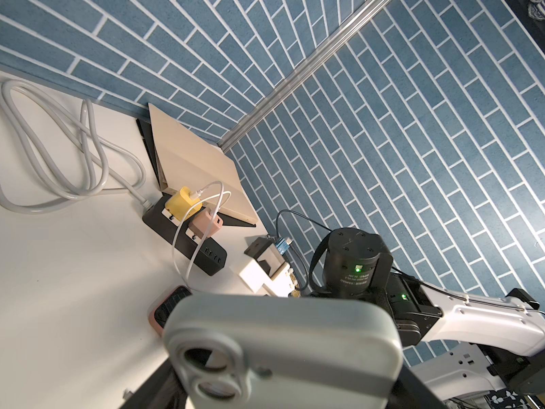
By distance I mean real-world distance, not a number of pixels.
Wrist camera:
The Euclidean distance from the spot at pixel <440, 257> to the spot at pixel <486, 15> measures 61 cm.
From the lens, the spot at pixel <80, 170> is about 35 cm away.
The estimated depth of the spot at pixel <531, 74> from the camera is 57 cm.
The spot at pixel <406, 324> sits 24 cm from the camera.
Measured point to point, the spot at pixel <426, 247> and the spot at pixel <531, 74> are 48 cm apart.
